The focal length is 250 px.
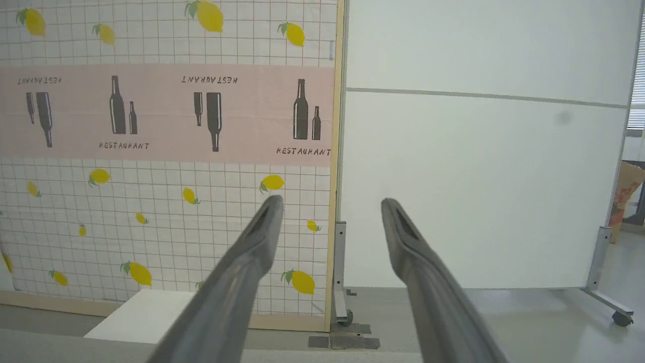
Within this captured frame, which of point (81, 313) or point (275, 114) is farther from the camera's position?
point (81, 313)

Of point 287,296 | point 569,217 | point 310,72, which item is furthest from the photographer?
point 569,217

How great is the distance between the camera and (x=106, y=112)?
31.26 inches

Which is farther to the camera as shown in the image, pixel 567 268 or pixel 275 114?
pixel 567 268

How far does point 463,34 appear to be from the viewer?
2.999 feet

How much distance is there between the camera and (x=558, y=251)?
3.435 ft

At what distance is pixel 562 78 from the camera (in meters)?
0.933

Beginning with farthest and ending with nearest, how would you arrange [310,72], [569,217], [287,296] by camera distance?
[569,217], [287,296], [310,72]

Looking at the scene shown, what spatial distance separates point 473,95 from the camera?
0.949 m

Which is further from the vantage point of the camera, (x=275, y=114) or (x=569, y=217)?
(x=569, y=217)

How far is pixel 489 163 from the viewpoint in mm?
990

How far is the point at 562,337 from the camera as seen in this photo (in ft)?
2.936

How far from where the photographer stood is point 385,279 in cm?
107.6

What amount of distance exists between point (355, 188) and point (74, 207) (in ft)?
3.394

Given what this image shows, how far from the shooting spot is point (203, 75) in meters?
0.772

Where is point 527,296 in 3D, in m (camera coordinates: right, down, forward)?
(0.969, 0.551, 1.147)

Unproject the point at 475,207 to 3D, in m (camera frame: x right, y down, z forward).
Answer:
(0.630, 0.113, 1.021)

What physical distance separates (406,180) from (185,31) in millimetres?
927

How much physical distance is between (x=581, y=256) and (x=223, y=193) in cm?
151.9

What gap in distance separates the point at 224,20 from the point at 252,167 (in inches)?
17.91

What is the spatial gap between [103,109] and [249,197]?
0.560m

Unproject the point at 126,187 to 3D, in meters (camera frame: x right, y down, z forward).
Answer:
(-0.673, 0.023, 0.837)

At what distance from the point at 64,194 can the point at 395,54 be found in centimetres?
131.0
